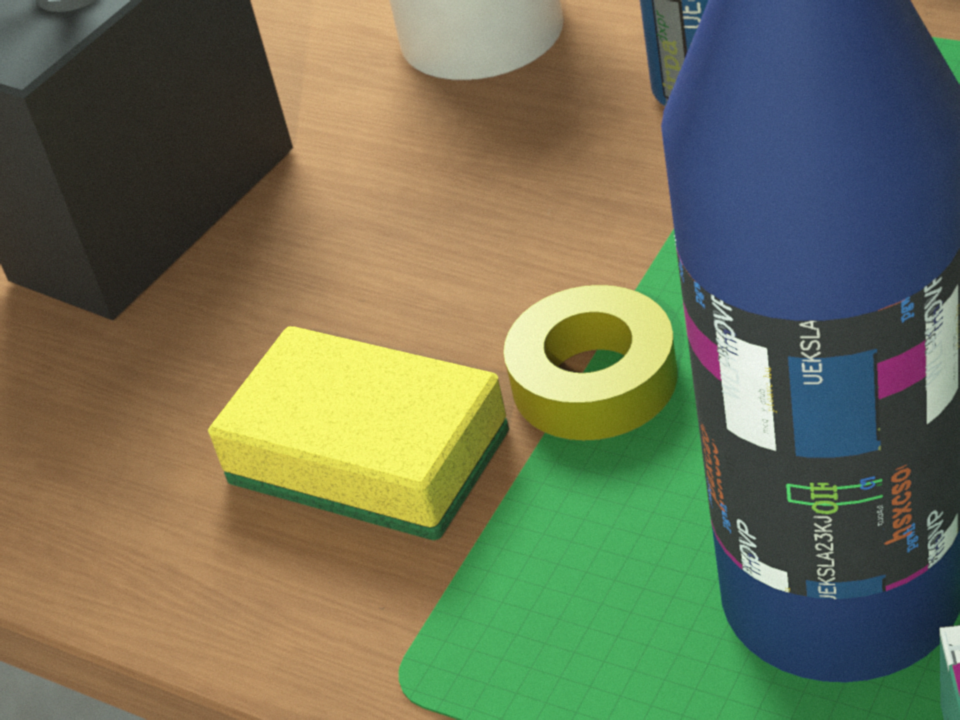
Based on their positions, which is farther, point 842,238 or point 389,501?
point 389,501

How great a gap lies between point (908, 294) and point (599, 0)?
1.394 feet

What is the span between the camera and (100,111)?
2.403 ft

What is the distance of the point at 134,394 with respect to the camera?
0.741 meters

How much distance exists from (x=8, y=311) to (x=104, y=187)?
0.263 feet

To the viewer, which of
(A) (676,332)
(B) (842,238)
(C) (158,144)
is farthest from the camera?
(C) (158,144)

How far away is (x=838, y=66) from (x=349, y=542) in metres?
0.282

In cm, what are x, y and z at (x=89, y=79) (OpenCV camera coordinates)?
(-14.5, -10.4, 72.3)

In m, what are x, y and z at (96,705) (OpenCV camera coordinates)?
(-0.337, 0.304, 1.706)

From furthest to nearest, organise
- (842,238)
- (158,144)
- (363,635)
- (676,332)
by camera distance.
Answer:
1. (158,144)
2. (676,332)
3. (363,635)
4. (842,238)

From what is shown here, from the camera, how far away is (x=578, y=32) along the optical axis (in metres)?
0.868

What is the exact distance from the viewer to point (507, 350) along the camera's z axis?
69.4 cm

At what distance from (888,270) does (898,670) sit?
16.1 centimetres

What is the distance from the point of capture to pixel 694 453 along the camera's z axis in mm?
668

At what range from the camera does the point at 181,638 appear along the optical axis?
25.51 inches

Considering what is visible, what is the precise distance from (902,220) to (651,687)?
19.3 cm

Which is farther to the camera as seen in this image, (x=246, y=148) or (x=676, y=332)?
(x=246, y=148)

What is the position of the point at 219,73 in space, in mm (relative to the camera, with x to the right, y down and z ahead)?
(-105, -115, 783)

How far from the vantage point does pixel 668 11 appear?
768mm

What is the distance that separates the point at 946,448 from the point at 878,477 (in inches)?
0.98

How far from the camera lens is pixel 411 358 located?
2.253 feet

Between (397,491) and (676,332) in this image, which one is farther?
(676,332)

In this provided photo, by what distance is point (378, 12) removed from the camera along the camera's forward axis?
907mm
